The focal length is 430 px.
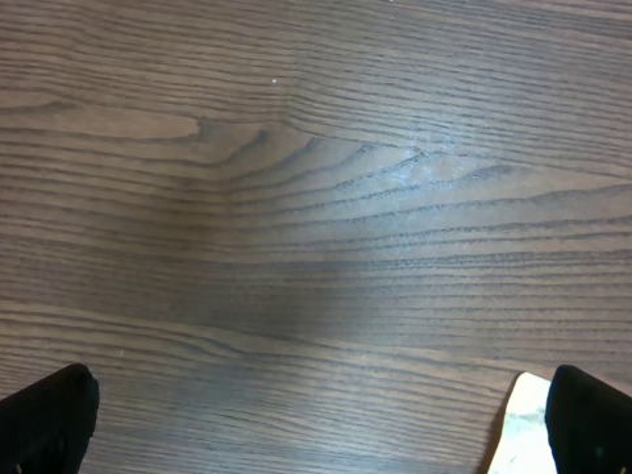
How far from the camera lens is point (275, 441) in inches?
10.61

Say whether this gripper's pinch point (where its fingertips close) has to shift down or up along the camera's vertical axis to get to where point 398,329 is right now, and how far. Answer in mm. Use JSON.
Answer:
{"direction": "down", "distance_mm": 23}

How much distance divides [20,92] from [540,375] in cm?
35.9

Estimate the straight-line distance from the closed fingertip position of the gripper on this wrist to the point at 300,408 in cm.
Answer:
18.8

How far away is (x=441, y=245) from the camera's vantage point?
0.852 feet

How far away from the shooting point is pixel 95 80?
0.812 feet

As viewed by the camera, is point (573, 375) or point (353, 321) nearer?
point (573, 375)

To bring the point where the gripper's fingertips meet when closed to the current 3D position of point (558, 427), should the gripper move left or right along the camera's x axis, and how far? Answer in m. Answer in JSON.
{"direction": "right", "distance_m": 0.051}

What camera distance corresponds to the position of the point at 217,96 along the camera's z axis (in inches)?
9.83

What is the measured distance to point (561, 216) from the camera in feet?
0.851

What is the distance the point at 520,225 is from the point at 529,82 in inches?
3.36

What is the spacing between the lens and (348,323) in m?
0.263

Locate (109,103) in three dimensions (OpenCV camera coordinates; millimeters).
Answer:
(-120, -78, 249)

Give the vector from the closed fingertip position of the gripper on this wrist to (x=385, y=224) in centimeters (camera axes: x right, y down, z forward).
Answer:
(4.3, -4.1, 16.3)

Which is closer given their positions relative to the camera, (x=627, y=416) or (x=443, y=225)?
(x=627, y=416)

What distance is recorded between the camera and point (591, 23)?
0.818ft

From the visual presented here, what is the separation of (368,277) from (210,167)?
0.377ft

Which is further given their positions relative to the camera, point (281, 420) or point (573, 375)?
point (281, 420)

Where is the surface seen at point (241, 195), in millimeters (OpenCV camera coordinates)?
(-44, -25, 255)

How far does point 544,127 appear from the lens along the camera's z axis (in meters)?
0.254

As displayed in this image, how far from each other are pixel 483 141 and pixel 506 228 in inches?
2.14

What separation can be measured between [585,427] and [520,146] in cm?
21.0

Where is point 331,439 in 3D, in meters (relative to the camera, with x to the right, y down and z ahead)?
(0.010, 0.128, 0.270)

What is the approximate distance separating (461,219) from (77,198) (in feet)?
0.756

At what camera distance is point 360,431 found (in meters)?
0.270
